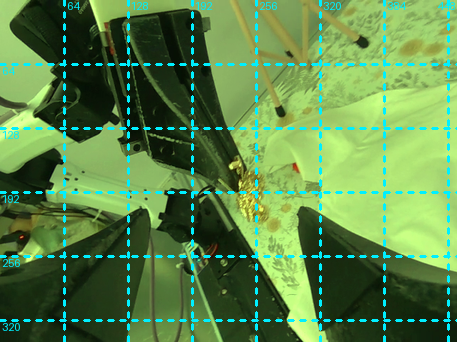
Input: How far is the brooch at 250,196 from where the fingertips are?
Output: 30 millimetres.
